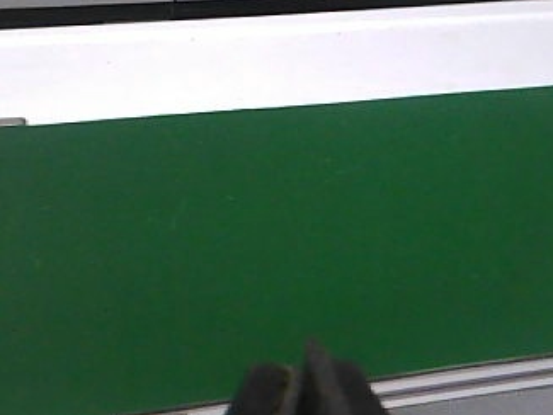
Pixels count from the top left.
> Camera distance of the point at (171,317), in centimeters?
30.9cm.
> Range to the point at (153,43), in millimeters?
532mm.
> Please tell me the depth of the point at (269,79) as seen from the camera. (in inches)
20.3in.
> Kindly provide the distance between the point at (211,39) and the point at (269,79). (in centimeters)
5.2cm.
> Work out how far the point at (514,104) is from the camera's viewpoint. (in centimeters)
40.3cm.
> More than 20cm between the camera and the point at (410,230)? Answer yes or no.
Yes.
